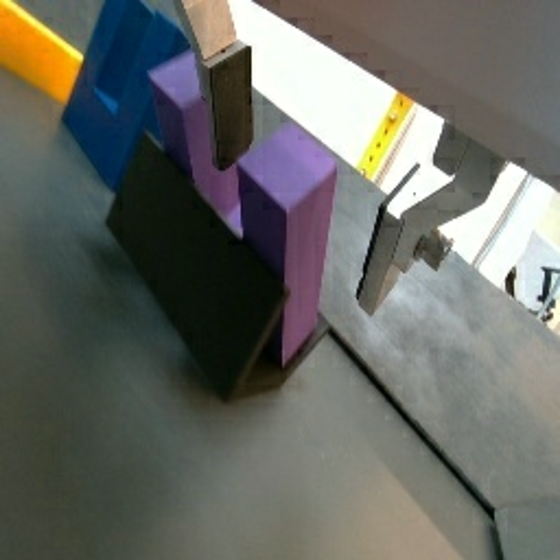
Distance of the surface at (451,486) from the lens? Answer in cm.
28.5
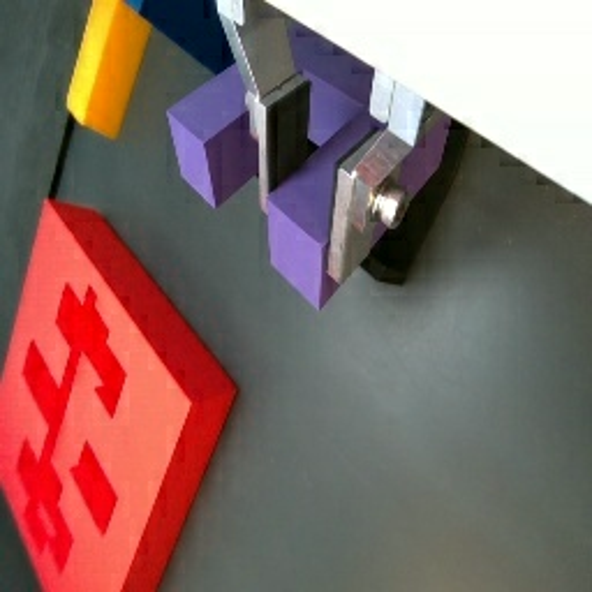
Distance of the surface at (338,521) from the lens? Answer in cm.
24.5
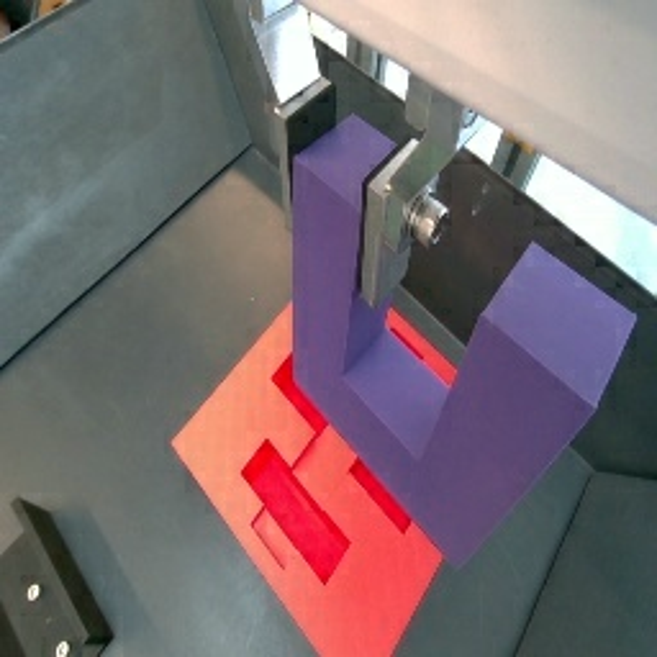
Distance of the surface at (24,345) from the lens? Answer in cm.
46.1
